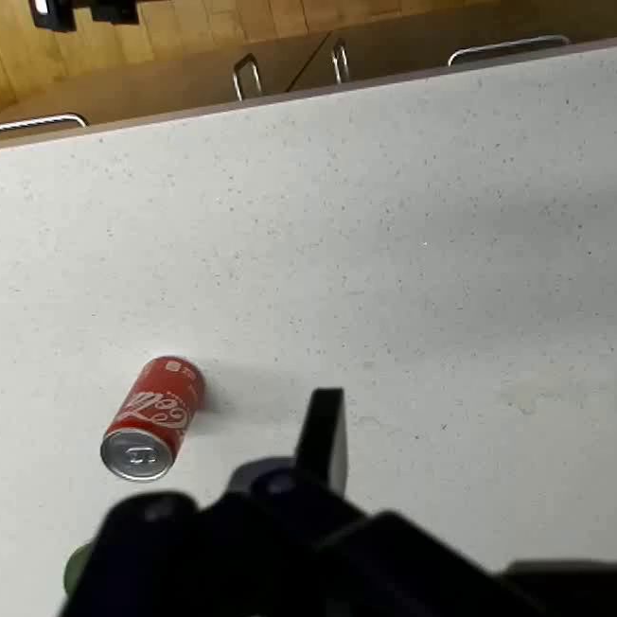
Q: Measure longest side of the red can. Measure in millimeters.
A: ~110 mm
Q: In the real world, how wide is the red can, in millimeters?
A: ~54 mm
Q: How far into the scene is the red can, counting from the camera, in millimeters?
A: ~525 mm
